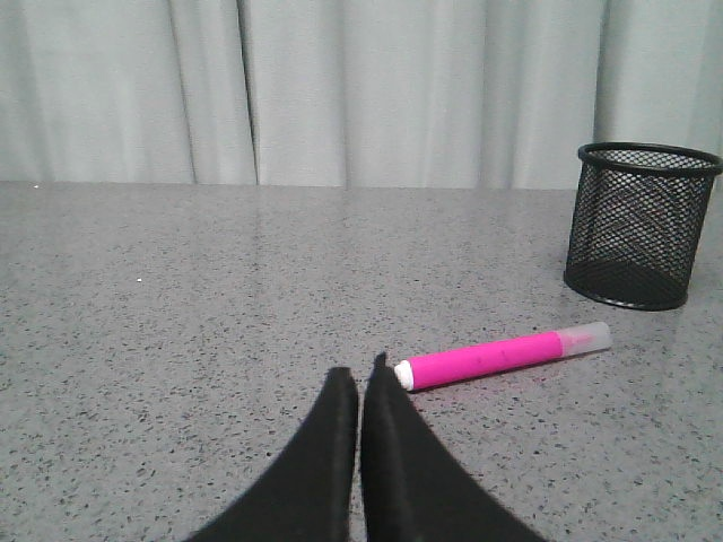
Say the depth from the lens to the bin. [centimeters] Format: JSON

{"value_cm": 35.4}

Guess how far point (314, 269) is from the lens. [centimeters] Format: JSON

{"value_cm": 42.8}

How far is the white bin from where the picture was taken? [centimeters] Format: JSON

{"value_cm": null}

